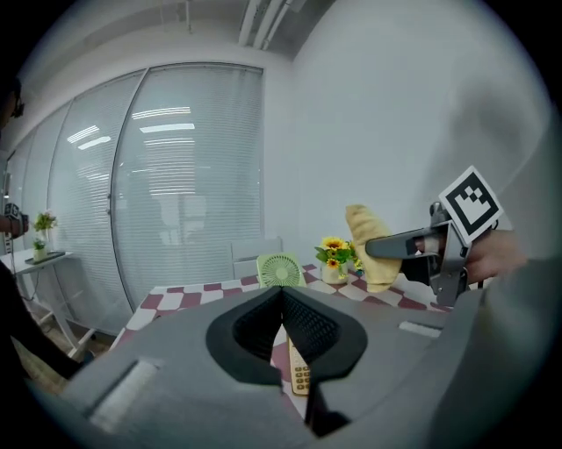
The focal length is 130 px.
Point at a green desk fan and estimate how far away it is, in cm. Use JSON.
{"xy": [279, 268], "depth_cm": 37.0}
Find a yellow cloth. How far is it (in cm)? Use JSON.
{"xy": [365, 226], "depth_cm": 18.8}
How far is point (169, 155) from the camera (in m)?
0.649
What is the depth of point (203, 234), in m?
0.765
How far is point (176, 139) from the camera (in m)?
0.654
